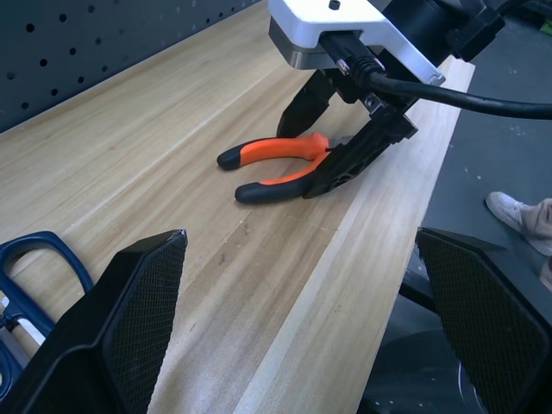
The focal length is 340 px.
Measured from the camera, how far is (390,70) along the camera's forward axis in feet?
0.631

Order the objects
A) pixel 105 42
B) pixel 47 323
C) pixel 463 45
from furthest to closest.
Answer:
1. pixel 105 42
2. pixel 463 45
3. pixel 47 323

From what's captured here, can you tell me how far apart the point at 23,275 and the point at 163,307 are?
0.147 metres

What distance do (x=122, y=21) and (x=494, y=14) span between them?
0.272m

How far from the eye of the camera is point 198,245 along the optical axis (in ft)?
0.698

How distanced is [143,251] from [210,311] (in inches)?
4.72

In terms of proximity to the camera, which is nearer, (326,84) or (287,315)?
(287,315)

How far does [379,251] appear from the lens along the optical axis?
23.5cm

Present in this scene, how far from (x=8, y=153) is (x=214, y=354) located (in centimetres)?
19.5

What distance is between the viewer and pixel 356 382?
0.180 metres

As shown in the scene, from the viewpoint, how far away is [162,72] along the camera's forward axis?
315mm

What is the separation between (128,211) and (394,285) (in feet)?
0.587

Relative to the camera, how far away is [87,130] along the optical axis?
0.254 meters

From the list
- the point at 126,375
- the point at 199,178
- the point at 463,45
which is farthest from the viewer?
the point at 199,178

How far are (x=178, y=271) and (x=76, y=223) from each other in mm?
144

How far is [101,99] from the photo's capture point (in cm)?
27.7

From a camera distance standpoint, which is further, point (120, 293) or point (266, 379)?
point (266, 379)

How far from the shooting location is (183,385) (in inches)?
6.50

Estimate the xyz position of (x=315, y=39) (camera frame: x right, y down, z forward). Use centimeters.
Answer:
(1.9, -8.2, 16.2)

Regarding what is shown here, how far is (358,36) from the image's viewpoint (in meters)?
0.169

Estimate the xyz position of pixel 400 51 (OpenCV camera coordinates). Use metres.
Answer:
(0.066, -0.084, 0.178)

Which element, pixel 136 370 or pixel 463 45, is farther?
pixel 463 45

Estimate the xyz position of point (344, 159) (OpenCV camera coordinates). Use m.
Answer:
(0.045, -0.033, 0.225)
